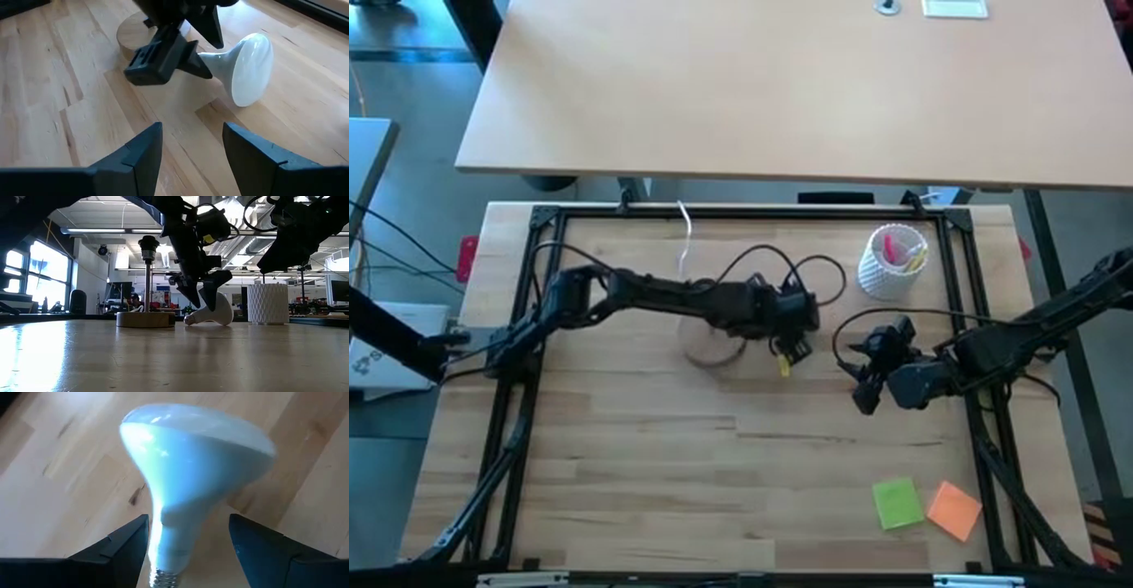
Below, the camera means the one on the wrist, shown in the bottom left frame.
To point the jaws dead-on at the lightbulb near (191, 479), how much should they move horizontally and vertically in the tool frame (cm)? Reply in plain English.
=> Centering the claw on the lightbulb near (191, 479) means moving it 0.3 cm left and 3.2 cm up.
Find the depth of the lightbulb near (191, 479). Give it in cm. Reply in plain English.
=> The distance from the camera to the lightbulb near (191, 479) comes out to 8.3 cm.
